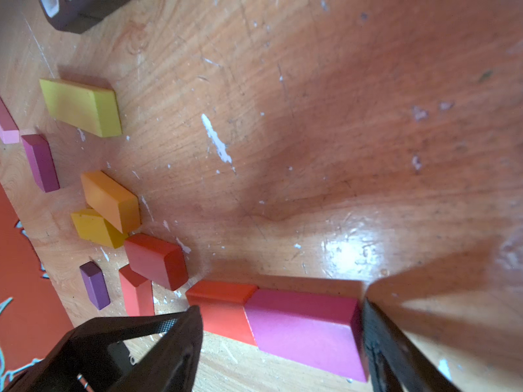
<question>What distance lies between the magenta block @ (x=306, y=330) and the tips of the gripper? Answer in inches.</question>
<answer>My estimate: 0.5 in.</answer>
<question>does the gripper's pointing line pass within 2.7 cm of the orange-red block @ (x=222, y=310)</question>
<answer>no</answer>
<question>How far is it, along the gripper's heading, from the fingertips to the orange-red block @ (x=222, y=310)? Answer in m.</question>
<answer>Around 0.024 m to go.</answer>
